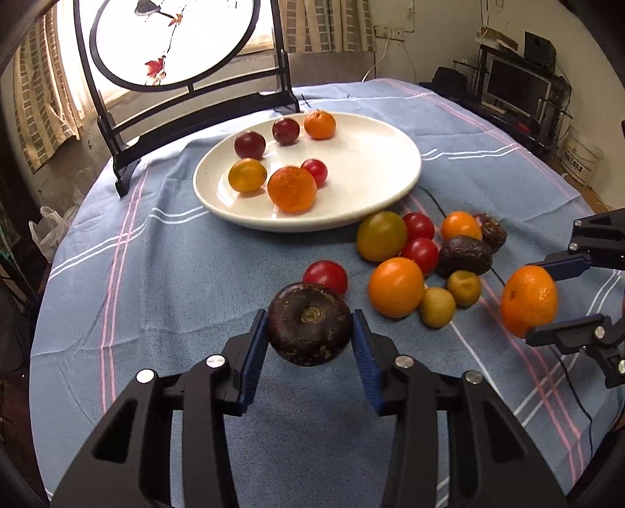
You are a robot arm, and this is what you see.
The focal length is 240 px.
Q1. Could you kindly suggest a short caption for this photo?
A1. Robot grippers sorting colourful fruit

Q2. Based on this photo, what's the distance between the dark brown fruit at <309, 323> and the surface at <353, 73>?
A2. 1273 millimeters

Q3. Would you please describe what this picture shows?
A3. A gripper holds a round, dark purple-brown fruit above a cloth-covered table with assorted small fruits, some on a white plate, while another gripper at the right holds an orange fruit.

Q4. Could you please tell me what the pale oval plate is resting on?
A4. A blue striped cloth

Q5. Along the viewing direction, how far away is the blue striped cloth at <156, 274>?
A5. 184 millimeters

